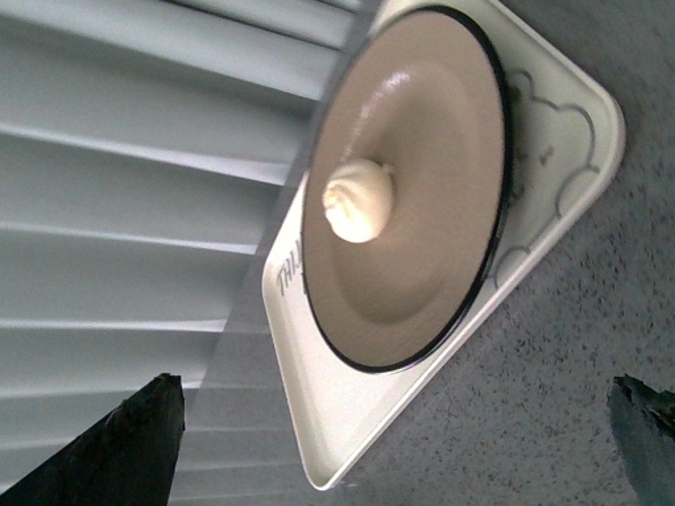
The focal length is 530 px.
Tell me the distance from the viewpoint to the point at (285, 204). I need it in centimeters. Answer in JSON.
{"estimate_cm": 61.8}
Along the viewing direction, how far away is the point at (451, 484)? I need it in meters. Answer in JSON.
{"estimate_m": 0.317}
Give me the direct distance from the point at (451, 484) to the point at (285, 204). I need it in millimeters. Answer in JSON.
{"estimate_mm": 384}
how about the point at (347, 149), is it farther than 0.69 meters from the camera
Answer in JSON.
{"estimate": false}
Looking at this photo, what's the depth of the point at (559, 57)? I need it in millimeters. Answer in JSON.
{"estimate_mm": 269}
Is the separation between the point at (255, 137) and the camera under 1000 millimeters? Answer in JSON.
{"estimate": true}
